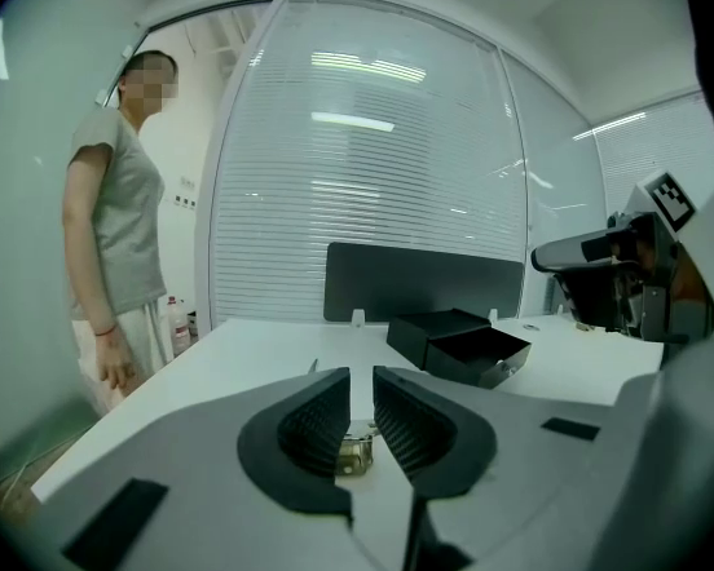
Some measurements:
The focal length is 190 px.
Checking: how far is the surface at (355, 184) from my camera right now?

0.55 m, roughly.

Report the depth value at the surface at (406, 249).

Approximately 0.58 m.

Say the depth of the surface at (397, 93).

The depth is 0.52 m.

How far does the camera sit from the surface at (236, 171)?

The camera is 0.49 m from the surface at (236, 171).

So how far away from us is the surface at (292, 317) in this picture?

About 0.58 m.

Give me the range from the camera to the surface at (247, 168).

It's about 0.49 m away.

Checking: how far is the surface at (242, 309) from my camera right now?

It's roughly 0.55 m from the lens.

